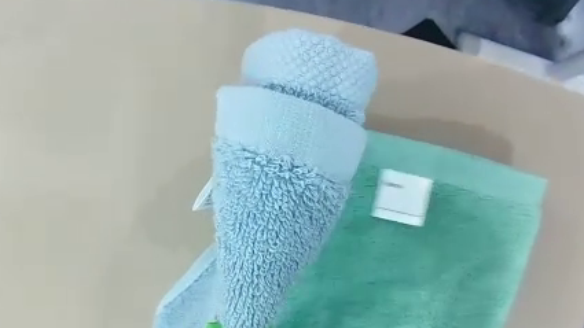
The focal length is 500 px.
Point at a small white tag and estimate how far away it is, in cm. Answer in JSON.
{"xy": [403, 192], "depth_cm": 30.0}
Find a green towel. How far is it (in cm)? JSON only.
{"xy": [390, 324], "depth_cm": 31.0}
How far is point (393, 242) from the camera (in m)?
0.306
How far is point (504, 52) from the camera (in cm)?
100.5
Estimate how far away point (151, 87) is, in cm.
36.3
